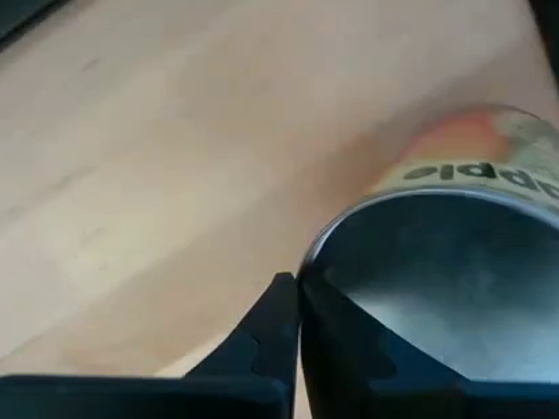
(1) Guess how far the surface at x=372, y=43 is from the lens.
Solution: 167 millimeters
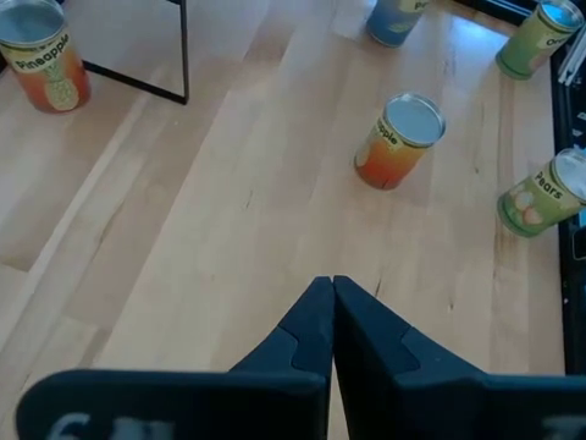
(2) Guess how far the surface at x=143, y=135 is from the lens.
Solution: 452 millimeters
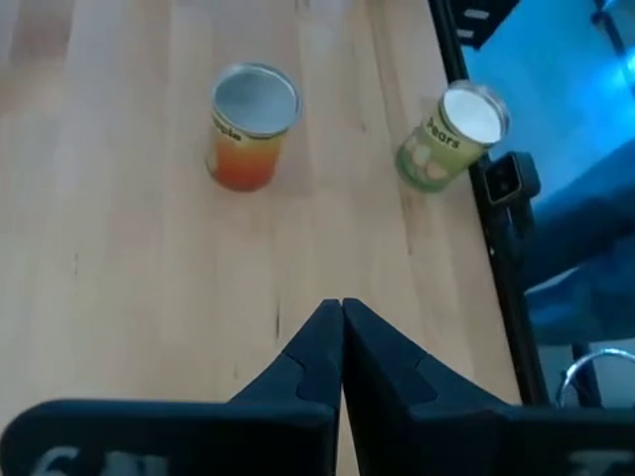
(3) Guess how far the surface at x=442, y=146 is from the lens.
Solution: 398 millimeters
